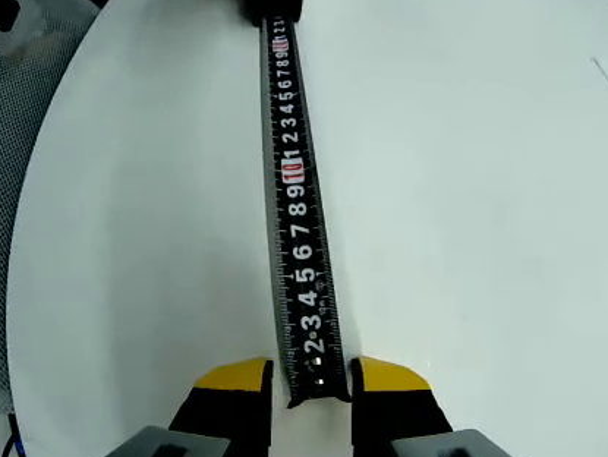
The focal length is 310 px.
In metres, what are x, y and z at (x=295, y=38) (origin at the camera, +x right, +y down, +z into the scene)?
(-0.007, -0.122, 0.174)

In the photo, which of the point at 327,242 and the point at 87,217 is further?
the point at 87,217

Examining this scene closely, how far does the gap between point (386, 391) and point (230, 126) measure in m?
0.148

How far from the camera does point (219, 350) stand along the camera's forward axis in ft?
0.431

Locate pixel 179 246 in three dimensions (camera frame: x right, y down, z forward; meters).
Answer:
(-0.062, 0.010, 0.146)

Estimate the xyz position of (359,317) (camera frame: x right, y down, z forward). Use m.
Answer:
(0.024, 0.040, 0.132)

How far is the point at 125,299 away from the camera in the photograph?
0.139 meters

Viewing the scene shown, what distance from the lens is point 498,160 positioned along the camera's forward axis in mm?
149

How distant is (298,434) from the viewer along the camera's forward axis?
0.118 meters

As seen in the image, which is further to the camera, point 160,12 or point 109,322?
point 160,12

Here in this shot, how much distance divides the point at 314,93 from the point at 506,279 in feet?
0.480

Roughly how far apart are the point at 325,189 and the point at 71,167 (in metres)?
0.171

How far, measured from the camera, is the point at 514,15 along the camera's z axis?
0.189 metres

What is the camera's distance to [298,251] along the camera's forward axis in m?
0.127

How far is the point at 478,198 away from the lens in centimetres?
14.4

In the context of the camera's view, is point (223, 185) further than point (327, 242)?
Yes

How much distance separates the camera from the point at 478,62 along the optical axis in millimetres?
170

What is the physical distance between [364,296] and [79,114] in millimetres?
230

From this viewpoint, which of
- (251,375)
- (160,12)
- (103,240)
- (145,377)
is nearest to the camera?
(251,375)

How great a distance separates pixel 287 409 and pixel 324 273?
0.065m

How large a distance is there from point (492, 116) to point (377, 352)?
153 millimetres

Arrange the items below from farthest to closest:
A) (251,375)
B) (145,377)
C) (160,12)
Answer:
(160,12) > (145,377) > (251,375)

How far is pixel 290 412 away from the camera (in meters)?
0.122
